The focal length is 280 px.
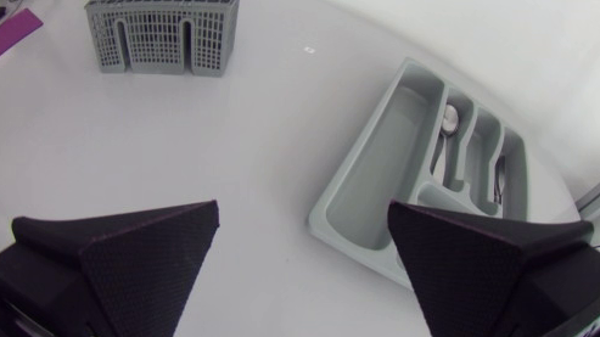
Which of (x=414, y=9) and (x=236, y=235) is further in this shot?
(x=414, y=9)

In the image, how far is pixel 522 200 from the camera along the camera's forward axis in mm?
323

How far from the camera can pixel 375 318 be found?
0.242 m

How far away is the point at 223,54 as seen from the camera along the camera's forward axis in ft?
1.143

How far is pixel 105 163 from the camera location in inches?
10.45

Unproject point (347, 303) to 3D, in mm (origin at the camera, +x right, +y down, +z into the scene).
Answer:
(45, 134, 248)

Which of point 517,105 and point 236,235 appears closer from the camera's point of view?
point 236,235

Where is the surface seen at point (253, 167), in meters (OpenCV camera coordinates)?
(-0.052, -0.001, 0.312)

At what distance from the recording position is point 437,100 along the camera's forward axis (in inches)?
15.74

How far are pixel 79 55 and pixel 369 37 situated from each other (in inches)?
23.99

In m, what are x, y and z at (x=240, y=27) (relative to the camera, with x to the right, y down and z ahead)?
(-0.118, -0.270, 0.476)

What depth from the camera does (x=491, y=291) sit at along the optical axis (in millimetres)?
46

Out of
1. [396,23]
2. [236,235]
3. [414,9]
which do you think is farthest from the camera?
[396,23]

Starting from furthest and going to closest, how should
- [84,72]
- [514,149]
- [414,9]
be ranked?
[414,9], [514,149], [84,72]

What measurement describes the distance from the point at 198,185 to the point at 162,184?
0.041 meters

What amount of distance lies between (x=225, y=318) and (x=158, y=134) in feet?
0.729

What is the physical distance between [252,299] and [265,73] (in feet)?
1.058

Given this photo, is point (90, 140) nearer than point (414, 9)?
Yes

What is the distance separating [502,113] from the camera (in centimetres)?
54.0

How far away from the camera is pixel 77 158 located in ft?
0.842

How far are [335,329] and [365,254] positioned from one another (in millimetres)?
79

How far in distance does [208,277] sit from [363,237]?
163 mm

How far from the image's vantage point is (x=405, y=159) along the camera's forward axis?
365mm
